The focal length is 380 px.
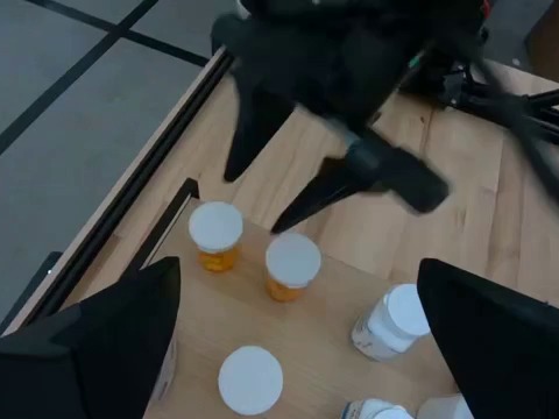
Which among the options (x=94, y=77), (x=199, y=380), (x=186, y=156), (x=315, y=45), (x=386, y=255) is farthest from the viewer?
(x=94, y=77)

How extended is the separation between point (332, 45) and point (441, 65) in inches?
24.96

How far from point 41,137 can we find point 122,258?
1.414m

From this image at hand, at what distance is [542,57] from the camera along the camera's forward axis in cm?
219.2

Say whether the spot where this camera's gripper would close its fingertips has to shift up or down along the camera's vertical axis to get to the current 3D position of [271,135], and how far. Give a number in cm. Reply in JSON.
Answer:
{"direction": "up", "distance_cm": 7.2}

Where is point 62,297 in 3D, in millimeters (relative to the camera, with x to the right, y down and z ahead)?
(-265, 108, 451)

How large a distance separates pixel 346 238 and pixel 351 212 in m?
0.046

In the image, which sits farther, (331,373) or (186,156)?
(186,156)

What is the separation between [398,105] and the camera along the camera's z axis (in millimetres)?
726

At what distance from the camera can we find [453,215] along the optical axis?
0.613 meters

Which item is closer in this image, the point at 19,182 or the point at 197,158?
the point at 197,158

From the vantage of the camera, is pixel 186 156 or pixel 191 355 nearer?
pixel 191 355

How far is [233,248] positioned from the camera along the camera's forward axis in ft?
1.110

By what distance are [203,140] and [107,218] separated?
0.203 metres

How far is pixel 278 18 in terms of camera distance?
16.7 cm

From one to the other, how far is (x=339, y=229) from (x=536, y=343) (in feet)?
1.669

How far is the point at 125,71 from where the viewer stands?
6.119 ft

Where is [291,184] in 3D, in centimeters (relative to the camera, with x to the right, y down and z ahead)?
(1.9, -4.0, 60.6)

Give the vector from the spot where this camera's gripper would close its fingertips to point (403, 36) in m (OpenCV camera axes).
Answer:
(0.049, -0.100, 0.065)

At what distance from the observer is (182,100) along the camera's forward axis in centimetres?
65.7

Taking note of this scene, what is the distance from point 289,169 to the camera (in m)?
0.621

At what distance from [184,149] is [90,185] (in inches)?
42.77

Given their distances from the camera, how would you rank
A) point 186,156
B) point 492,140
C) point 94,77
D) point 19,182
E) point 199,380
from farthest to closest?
point 94,77 → point 19,182 → point 492,140 → point 186,156 → point 199,380

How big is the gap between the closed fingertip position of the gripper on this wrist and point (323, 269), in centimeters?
27.7

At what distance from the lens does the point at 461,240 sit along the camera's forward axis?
1.943ft

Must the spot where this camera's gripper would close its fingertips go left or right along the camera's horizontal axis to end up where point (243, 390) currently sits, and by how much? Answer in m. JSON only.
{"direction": "left", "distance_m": 0.032}

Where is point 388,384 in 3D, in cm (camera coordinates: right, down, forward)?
(9.6, 15.6, 33.3)
